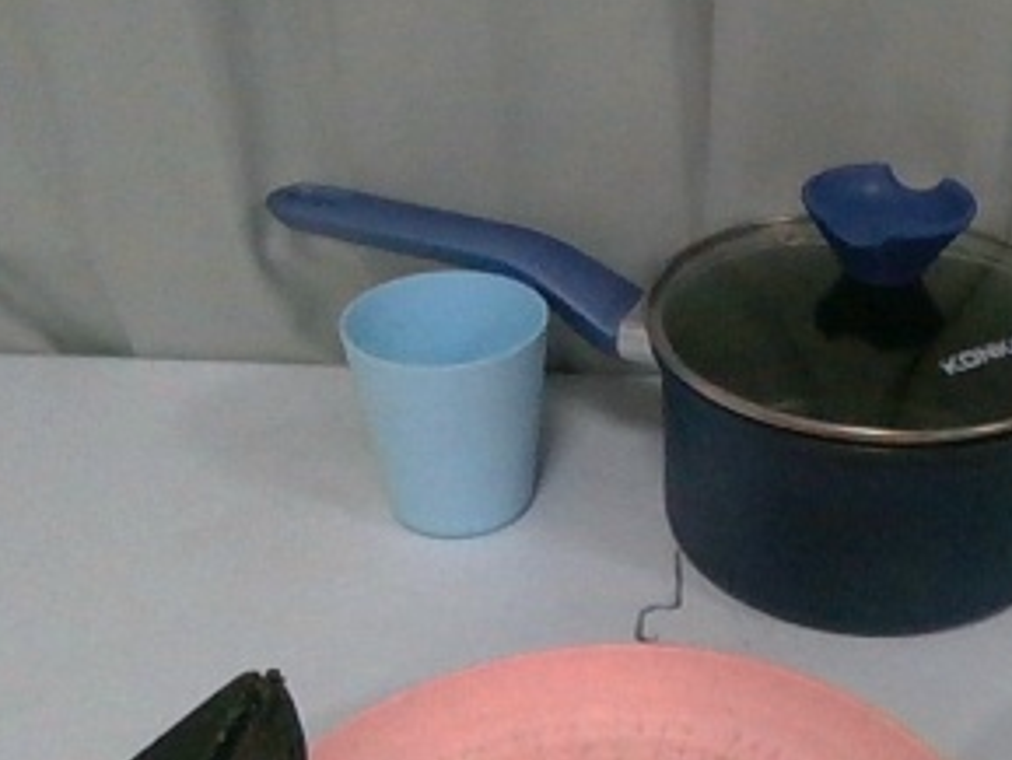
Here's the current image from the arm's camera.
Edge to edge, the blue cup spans 6.6 cm.
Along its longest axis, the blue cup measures 10.2 cm.
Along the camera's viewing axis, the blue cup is 55.0 cm out.
